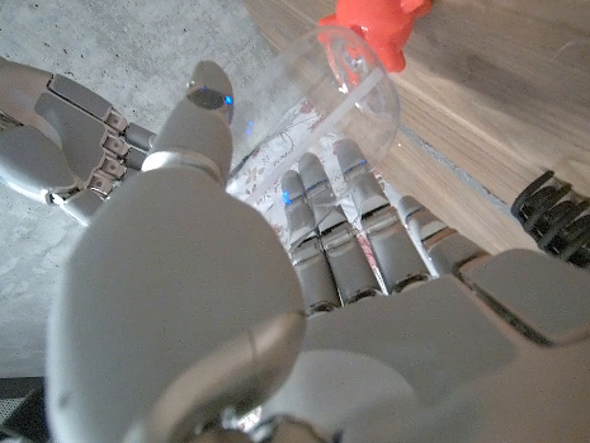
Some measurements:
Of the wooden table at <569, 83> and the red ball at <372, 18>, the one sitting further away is the red ball.
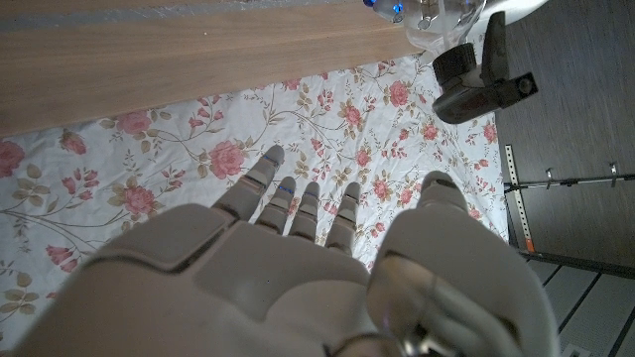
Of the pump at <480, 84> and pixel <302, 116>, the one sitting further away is pixel <302, 116>.
